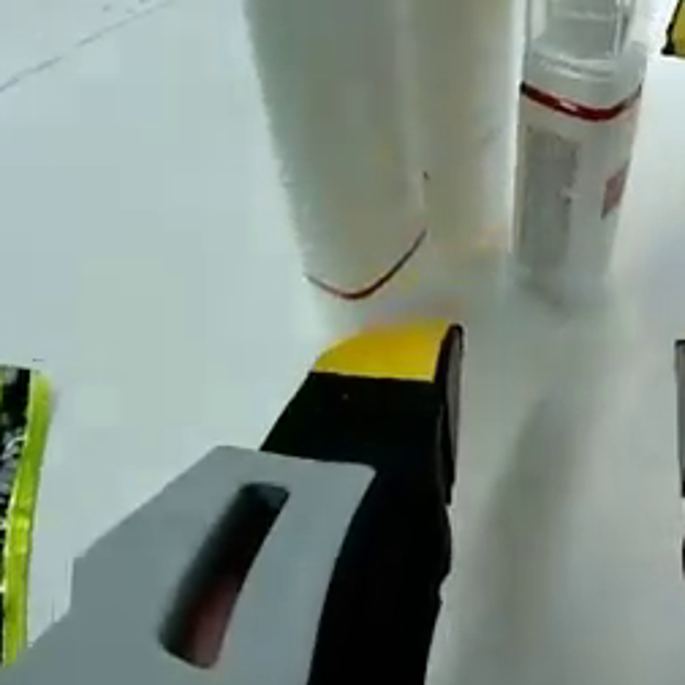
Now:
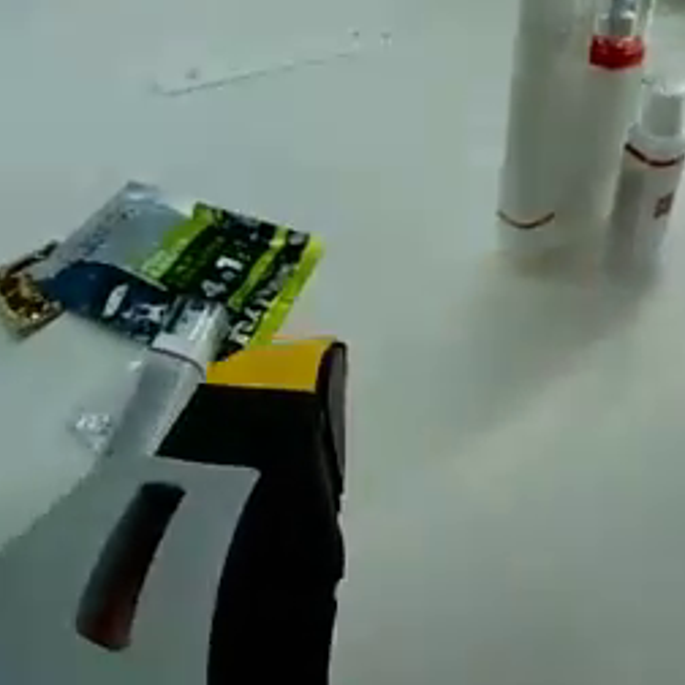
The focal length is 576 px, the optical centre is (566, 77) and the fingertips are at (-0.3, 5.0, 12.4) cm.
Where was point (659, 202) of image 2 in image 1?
[608, 186]
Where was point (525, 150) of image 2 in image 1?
[320, 152]
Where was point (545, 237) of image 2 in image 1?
[404, 296]
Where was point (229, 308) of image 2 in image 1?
out of view
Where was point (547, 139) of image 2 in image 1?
[356, 124]
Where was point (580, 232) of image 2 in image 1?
[465, 259]
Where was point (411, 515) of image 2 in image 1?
out of view
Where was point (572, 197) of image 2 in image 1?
[438, 201]
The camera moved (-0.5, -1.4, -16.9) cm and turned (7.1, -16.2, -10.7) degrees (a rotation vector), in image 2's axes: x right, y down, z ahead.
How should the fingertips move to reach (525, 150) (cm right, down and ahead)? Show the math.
Same point in image 1: (320, 152)
Lens distortion: too large to triangulate
Depth ≈ 30.0 cm
Right of the camera = (x − centre x) × depth / focal length = (525 − 566) × 30.0 / 576 = -2.1 cm
Down from the camera = (y − centre y) × depth / focal length = (150 − 77) × 30.0 / 576 = 3.8 cm
Offset = (right, down, depth) − fingertips = (-2.1, 3.8, 30.0) − (-0.3, 5.0, 12.4) = (-1.8, -1.2, 17.6) cm
Between the fingers? no
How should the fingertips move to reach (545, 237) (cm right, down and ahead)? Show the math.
Same point in image 1: (404, 296)
Lens distortion: significant, but it mostly cancels in the depth
Corrected for the turn = (404, 296) rotated by (-7.1, 16.2, 10.7) degrees = (522, 349)
Parallax in y = 349 − 237 = 112 px
Pixels from centre = 349 − 77 = 272 px
Depth = (focal length × move down − pixels from centre × move ahead) / parallax = (576 × (-1.4) − 272 × (-16.9)) / 112 = (-806.4 − (-4596.8)) / 112 = 3790.4 / 112 = 33.8 cm
Right of the camera ≈ -1.3 cm
Down from the camera ≈ 9.7 cm
Offset = (right, down, depth) − fingertips = (-1.3, 9.7, 33.8) − (-0.3, 5.0, 12.4) = (-1.0, 4.7, 21.4) cm
Between the fingers? no
